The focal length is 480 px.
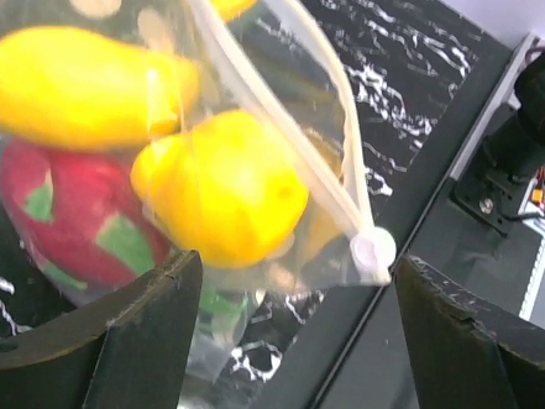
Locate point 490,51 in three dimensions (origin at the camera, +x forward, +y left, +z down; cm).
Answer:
(66.4, -30.9, -21.8)

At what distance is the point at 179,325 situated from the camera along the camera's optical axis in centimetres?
12.4

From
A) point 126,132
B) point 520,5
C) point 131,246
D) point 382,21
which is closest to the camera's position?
point 126,132

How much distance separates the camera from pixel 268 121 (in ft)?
0.60

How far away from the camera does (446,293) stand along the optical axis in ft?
0.36

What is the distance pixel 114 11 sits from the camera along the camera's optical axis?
22.7cm

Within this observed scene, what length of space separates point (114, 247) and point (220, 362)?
11.2 centimetres

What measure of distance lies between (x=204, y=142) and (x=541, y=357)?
0.564 ft

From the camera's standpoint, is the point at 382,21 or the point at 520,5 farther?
the point at 520,5

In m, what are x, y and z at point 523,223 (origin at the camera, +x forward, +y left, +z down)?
(0.493, -0.266, 0.020)

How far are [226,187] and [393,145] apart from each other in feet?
1.11

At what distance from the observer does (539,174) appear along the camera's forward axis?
0.54 metres

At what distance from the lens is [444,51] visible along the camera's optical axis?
0.63m

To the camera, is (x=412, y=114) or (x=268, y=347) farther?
(x=412, y=114)

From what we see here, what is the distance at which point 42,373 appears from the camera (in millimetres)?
64

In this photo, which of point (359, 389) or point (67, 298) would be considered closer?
point (67, 298)

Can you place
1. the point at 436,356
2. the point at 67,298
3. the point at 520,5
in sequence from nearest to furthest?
the point at 436,356 → the point at 67,298 → the point at 520,5

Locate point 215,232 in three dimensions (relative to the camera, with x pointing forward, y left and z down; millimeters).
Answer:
(213, 25, 12)

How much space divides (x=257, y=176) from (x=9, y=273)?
223 mm

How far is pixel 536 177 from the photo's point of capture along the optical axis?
534mm

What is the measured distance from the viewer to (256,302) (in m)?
0.36

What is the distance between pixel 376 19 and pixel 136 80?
0.46 metres

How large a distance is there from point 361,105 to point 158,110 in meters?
0.33
